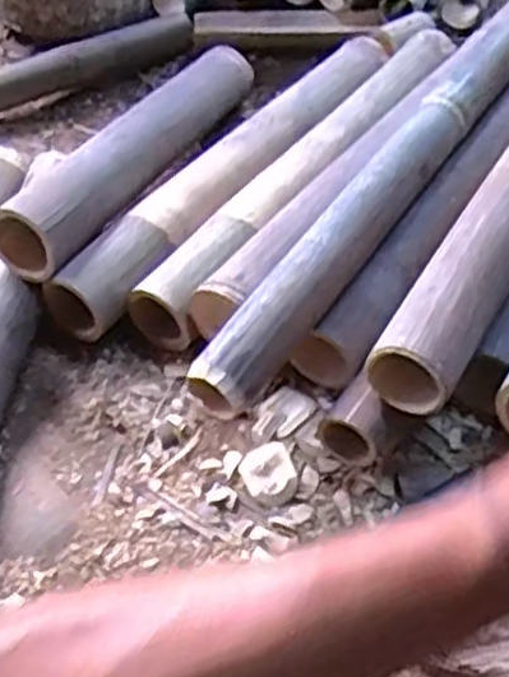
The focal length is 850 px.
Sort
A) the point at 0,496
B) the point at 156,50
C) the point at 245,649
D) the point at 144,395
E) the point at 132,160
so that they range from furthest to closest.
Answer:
the point at 156,50 > the point at 132,160 > the point at 144,395 > the point at 0,496 > the point at 245,649

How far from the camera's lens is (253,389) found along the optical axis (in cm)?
71.5

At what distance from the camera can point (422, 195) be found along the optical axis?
2.987 ft

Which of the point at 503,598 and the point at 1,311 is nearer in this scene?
the point at 503,598

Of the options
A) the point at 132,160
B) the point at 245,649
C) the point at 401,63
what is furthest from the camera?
the point at 401,63

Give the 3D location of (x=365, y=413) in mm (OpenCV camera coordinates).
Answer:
(97, 66, 746)

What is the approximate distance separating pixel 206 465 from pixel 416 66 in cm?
61.6

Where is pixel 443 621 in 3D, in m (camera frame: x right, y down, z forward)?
(0.054, 0.081, 0.244)

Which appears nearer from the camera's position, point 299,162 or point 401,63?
point 299,162

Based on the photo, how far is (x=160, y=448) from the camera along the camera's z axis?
2.727 feet

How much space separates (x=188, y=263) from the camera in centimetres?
89.0

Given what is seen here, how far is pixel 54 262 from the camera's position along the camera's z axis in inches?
33.66

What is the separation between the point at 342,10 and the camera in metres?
1.313

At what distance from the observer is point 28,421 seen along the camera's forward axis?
0.857 meters

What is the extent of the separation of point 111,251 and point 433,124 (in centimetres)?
37.2

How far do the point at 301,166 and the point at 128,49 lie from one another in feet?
1.422

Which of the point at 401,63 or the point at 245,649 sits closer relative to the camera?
the point at 245,649

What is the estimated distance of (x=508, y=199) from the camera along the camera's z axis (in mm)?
827

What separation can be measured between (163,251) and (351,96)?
356 millimetres

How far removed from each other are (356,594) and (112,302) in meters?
0.668

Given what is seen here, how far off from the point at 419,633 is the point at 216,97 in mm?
977

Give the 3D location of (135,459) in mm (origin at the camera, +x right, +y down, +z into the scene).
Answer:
(-114, 117, 823)

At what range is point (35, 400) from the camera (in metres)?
0.879
